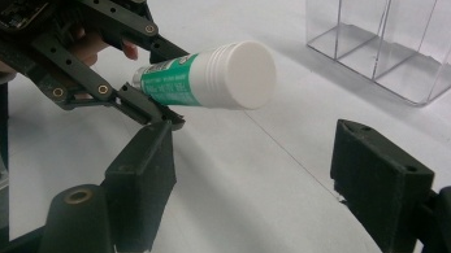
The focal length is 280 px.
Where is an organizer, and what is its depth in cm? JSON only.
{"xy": [402, 22], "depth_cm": 18.8}
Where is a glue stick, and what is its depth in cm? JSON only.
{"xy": [221, 77], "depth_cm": 11.6}
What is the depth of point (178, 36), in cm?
35.6
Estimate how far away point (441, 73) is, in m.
0.190
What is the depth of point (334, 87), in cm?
24.4
